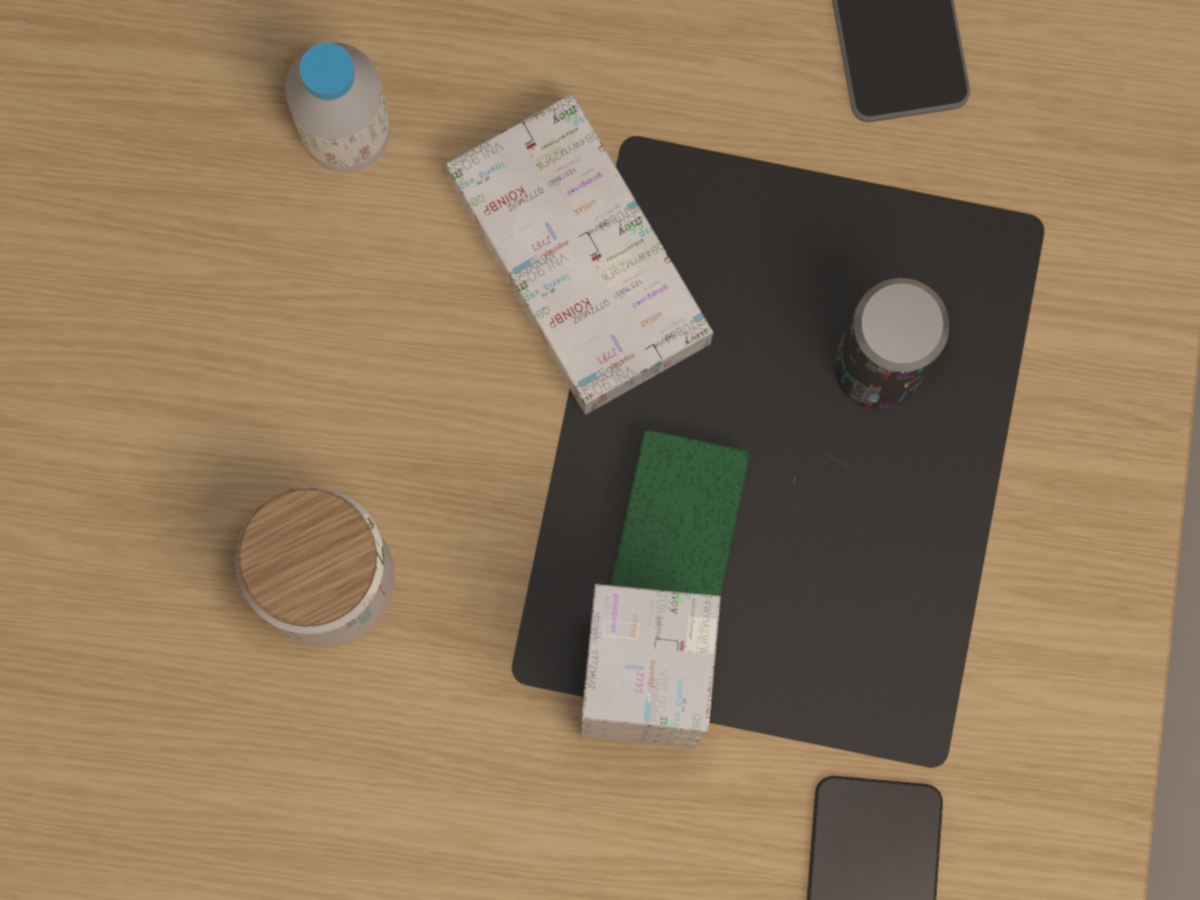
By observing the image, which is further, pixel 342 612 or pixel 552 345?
pixel 552 345

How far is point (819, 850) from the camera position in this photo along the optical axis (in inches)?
64.39

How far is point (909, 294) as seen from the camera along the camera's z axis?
5.107 ft

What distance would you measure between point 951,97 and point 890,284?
19.8 centimetres

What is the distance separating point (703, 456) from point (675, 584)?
0.253ft

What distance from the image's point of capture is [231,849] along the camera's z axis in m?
1.642

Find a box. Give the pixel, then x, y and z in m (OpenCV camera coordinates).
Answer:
(579, 253), at (-0.012, -0.116, 1.657)

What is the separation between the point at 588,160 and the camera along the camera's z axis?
1.665 m

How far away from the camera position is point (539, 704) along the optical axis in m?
1.656

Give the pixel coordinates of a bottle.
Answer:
(338,107)

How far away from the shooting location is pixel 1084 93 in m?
1.714

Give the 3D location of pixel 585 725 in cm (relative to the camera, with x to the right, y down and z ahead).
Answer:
(-0.8, 14.9, 152.2)

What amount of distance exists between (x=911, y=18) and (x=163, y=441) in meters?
0.521

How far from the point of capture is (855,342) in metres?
1.563

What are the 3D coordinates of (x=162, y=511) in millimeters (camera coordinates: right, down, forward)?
(-261, 37, 1672)

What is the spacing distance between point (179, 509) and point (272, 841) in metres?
0.205

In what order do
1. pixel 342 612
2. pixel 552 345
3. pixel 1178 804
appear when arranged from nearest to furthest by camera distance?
pixel 342 612
pixel 552 345
pixel 1178 804

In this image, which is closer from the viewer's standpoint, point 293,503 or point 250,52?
point 293,503

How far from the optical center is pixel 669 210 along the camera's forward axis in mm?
1701
